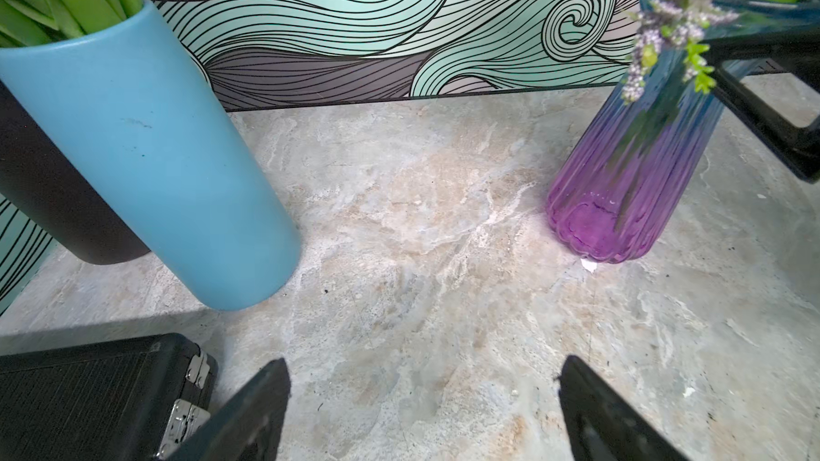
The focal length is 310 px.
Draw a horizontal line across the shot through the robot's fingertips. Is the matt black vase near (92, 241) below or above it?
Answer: above
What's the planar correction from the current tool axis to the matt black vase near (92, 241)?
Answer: left 314 mm, then down 81 mm
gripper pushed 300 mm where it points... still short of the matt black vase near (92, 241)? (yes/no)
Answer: no
